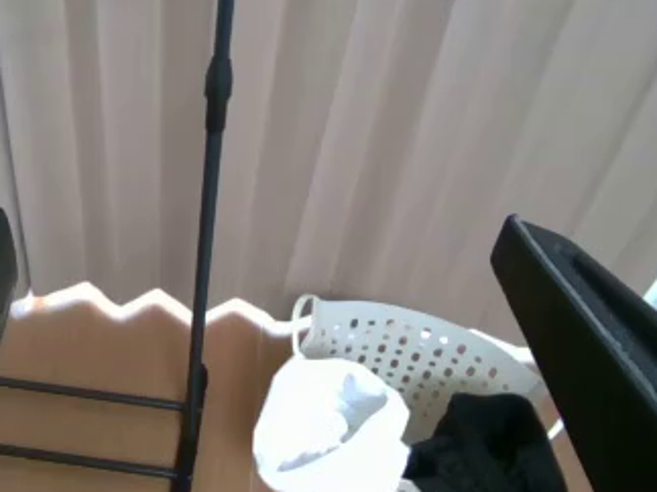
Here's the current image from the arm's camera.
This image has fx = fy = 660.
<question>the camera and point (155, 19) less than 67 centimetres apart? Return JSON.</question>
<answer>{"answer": false}</answer>
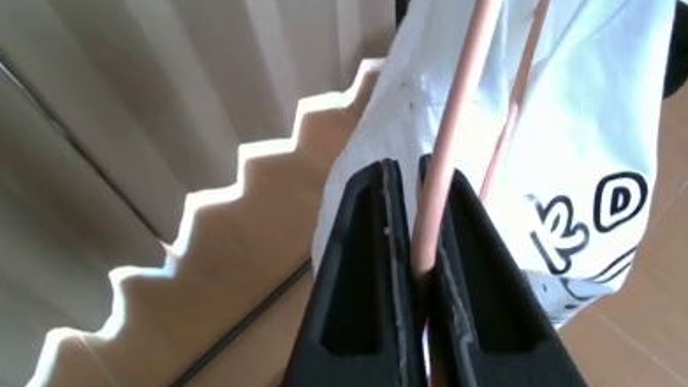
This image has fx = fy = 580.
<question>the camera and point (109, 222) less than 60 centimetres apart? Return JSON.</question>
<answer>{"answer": false}</answer>
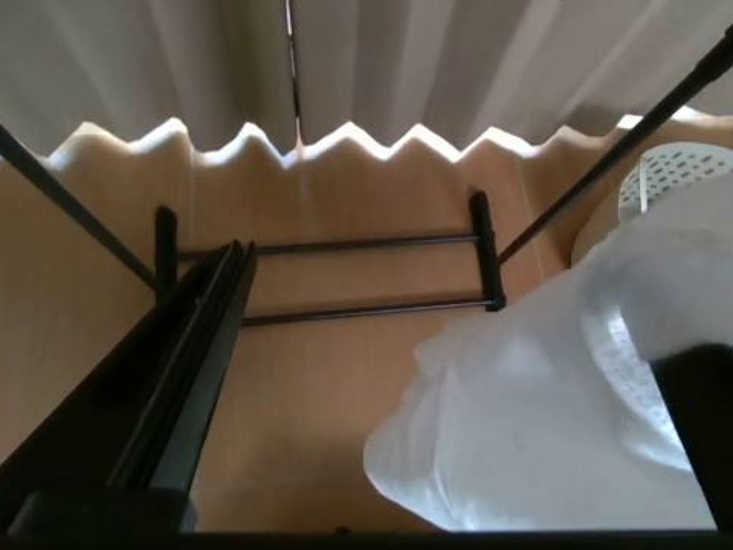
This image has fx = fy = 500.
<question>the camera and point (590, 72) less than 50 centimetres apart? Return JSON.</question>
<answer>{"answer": false}</answer>
